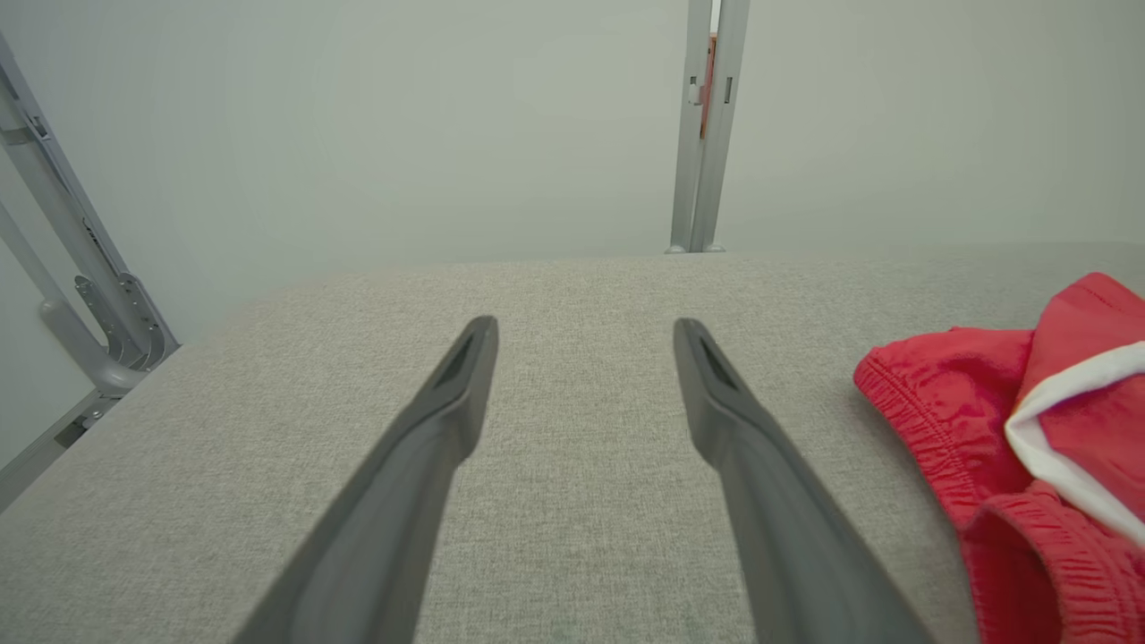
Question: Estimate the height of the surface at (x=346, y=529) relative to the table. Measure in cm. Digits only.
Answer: 13.7

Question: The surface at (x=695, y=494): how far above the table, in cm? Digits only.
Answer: 0.0

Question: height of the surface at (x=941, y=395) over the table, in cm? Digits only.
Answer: 2.9

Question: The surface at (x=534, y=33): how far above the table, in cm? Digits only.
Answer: 18.4

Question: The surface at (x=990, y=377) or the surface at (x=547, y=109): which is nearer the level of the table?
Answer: surface at (x=990, y=377)

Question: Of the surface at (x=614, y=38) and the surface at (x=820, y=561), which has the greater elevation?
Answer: surface at (x=614, y=38)

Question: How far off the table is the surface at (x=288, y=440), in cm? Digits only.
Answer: 0.0

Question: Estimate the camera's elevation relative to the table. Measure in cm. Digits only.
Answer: 19.0

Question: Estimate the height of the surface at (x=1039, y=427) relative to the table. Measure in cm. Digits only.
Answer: 3.4

